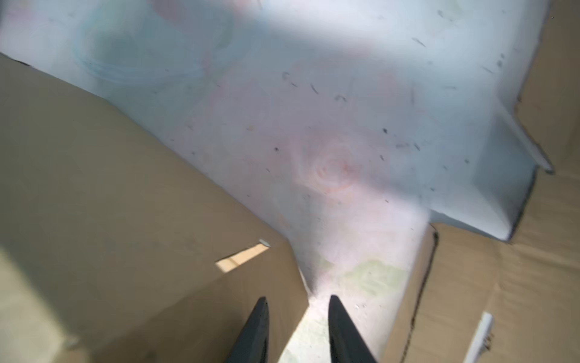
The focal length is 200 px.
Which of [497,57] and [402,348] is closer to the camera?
[497,57]

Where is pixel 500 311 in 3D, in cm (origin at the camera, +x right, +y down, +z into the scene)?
(15.1, 8.3, 15.0)

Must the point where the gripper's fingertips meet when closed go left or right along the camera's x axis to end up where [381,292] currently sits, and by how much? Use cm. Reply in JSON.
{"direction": "right", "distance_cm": 7.3}

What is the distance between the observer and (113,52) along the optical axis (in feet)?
0.81

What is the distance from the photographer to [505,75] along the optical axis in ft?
0.47

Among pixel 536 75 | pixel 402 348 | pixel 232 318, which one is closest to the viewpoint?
pixel 232 318

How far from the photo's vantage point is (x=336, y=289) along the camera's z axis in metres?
0.18

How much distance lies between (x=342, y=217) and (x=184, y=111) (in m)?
0.20

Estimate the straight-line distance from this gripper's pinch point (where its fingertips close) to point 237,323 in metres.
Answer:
0.03

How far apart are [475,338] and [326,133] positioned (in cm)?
18.8

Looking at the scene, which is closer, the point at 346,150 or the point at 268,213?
the point at 346,150

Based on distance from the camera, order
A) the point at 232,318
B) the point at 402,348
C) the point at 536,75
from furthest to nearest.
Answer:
the point at 402,348, the point at 536,75, the point at 232,318

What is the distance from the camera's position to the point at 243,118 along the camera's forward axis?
0.20 m

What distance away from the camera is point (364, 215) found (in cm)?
17.4

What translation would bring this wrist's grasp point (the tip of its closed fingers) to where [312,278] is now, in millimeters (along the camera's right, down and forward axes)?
(17, 25, 93)

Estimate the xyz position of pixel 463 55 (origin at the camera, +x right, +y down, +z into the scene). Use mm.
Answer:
(124, -93, 151)

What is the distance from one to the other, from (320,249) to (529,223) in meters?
0.15

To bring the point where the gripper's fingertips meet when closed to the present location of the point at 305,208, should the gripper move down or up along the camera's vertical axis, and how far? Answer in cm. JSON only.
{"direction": "up", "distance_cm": 3.4}

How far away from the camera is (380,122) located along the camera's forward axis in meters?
0.17

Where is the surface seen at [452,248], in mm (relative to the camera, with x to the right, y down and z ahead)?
(120, 41, 156)

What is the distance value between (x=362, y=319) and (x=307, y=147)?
148 millimetres

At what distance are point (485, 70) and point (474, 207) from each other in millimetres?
93

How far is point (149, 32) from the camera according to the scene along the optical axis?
23.0 centimetres

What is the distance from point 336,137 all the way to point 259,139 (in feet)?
0.24

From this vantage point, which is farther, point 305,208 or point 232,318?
point 305,208

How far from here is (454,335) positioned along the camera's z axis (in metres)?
0.16

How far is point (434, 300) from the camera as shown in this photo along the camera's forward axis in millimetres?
160
